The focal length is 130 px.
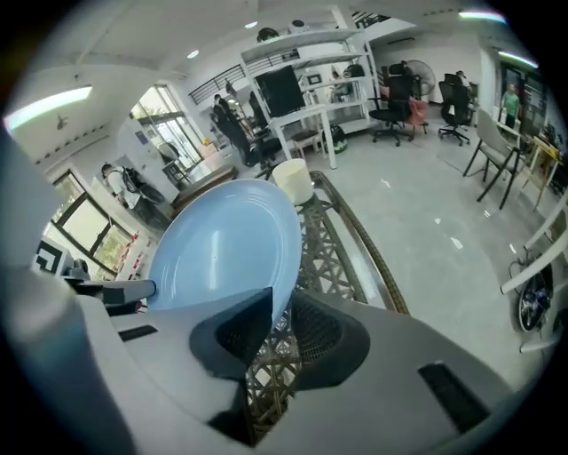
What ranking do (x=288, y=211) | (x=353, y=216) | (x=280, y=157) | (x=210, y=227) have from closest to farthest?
(x=288, y=211), (x=210, y=227), (x=353, y=216), (x=280, y=157)

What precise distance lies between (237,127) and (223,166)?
1388mm

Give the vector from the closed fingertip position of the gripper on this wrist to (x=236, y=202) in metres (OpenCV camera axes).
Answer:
(-0.056, -0.084, 0.064)

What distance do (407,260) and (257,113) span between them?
355.7cm

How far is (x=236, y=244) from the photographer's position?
157 mm

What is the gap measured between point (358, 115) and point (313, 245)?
367.8cm

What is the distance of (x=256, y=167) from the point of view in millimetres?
2442

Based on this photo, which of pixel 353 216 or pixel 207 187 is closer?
pixel 353 216

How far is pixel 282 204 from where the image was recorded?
0.452 feet

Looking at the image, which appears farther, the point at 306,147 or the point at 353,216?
the point at 306,147

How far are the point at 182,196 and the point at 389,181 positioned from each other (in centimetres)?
378.9

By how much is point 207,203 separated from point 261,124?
11.435ft

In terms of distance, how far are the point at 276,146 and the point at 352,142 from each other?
51.91 inches

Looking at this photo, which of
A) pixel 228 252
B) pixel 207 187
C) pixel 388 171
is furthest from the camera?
pixel 207 187

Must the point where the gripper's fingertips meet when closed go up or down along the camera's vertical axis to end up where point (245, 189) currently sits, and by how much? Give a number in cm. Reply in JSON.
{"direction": "up", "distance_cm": 9.8}

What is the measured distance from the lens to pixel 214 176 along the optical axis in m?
2.595

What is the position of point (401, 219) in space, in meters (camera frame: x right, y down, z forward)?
(0.896, -0.041, 0.832)

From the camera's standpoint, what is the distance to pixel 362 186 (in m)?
1.202

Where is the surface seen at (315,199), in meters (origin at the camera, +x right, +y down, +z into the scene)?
(0.082, -0.068, 0.344)

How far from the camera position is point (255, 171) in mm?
2322

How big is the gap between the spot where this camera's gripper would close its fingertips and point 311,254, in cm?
15.8

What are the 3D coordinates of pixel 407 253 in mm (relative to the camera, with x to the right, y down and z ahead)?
(804, 184, 680)

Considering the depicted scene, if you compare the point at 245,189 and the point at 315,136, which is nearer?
the point at 245,189

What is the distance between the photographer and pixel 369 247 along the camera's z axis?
206mm

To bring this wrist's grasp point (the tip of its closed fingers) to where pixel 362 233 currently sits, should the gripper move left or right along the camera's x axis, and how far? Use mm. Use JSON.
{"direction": "right", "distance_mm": 152}

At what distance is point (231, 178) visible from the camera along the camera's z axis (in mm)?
2393

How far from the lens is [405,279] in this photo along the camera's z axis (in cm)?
60.2
